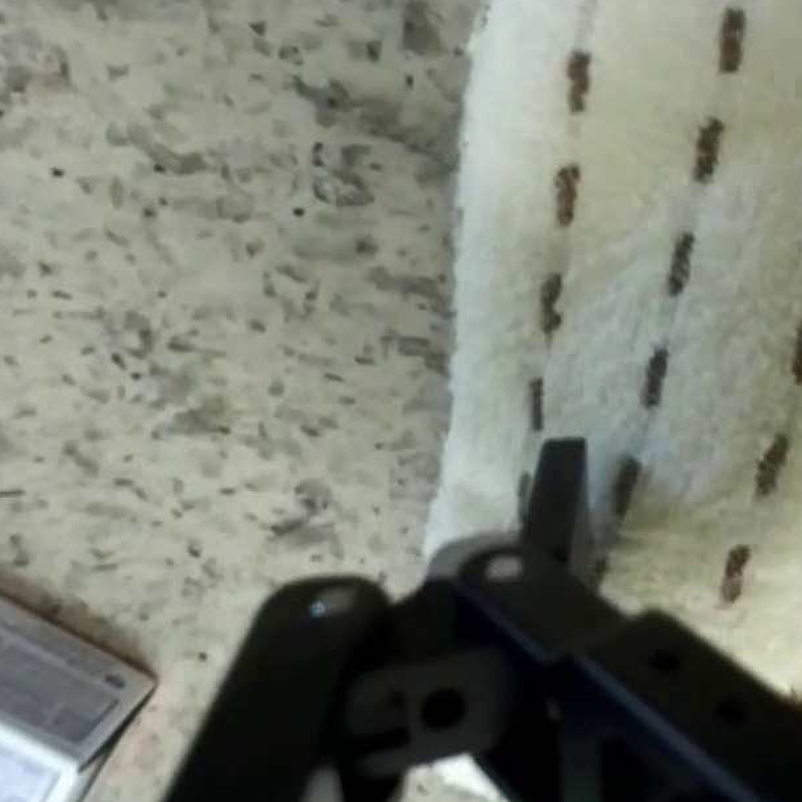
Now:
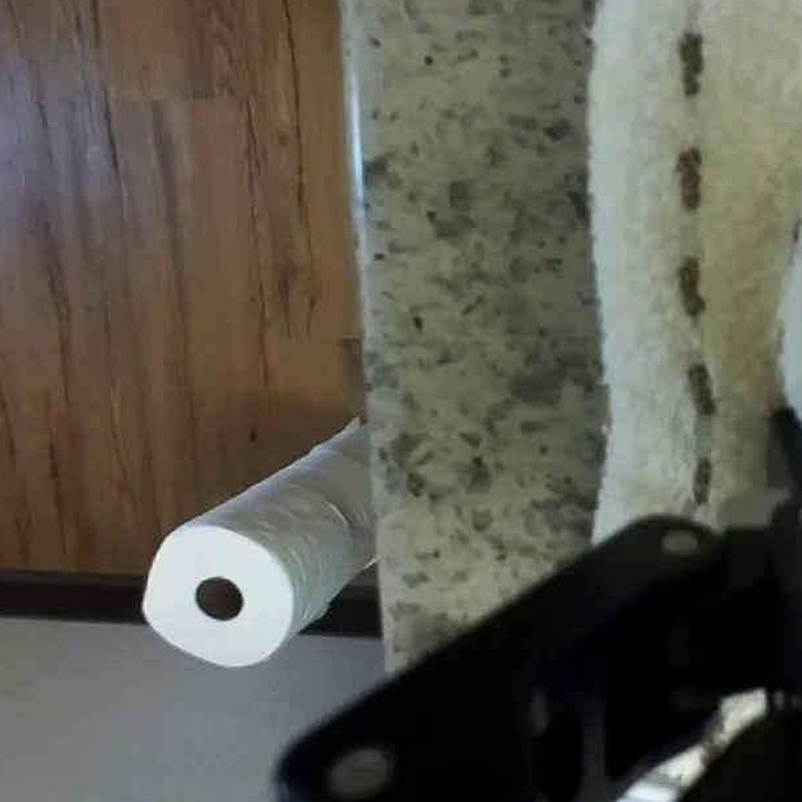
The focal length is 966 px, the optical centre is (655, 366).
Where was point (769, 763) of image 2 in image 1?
on the gripper
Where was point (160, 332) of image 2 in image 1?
out of view
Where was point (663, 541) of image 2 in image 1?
on the gripper
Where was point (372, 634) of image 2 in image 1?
out of view
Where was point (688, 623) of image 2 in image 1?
on the gripper
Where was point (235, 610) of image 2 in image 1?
out of view
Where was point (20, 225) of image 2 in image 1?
out of view
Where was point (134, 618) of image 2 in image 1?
out of view
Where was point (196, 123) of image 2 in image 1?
out of view
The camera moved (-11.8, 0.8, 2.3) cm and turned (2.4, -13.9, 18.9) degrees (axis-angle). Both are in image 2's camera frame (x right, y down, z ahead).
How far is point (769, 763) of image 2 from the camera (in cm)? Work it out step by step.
In image 1: it moves with the camera, so can't triangulate
Depth by eye ≈ 8.8 cm
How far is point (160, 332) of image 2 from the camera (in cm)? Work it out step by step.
In image 1: out of view, so can't triangulate
Depth by eye ≈ 114.2 cm
